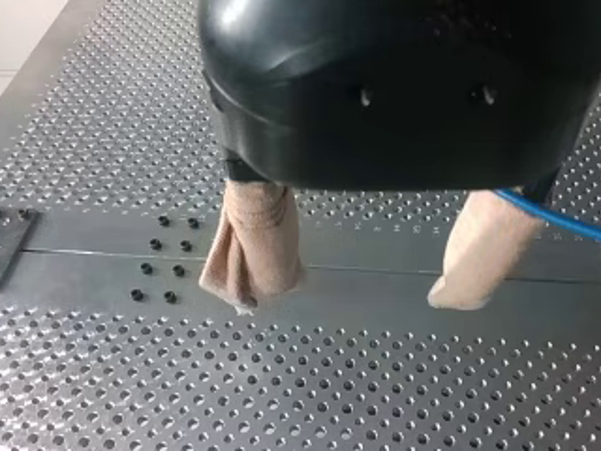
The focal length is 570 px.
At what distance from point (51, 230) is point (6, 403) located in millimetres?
185

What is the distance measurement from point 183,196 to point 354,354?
0.856 feet

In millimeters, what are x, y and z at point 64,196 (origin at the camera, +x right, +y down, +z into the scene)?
(-250, -31, 631)

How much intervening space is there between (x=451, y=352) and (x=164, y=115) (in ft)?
1.468

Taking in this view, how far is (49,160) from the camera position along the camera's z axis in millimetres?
670

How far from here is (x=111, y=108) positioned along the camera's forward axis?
28.67 inches

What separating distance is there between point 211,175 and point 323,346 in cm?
24.8

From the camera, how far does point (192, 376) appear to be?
1.581 feet

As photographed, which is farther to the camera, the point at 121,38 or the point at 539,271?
the point at 121,38

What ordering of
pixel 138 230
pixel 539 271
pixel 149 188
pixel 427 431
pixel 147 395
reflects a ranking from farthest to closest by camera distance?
pixel 149 188 → pixel 138 230 → pixel 539 271 → pixel 147 395 → pixel 427 431

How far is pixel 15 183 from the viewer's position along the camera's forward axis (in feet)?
2.123

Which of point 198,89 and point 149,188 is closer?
point 149,188

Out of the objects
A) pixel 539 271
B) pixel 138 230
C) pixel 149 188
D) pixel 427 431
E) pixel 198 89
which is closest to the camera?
pixel 427 431

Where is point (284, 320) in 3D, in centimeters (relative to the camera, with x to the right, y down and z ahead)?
(-1.4, 8.5, 51.3)

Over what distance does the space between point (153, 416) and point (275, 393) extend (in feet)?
0.320

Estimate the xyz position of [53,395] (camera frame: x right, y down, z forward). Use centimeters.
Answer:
(-20.0, 13.9, 47.9)

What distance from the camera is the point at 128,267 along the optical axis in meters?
0.562

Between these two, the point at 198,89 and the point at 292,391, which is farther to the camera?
the point at 198,89

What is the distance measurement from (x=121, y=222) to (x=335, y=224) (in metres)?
0.219

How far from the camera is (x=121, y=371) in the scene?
0.490 metres

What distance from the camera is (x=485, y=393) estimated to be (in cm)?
45.6

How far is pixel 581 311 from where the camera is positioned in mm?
502

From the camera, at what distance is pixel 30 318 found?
0.529m
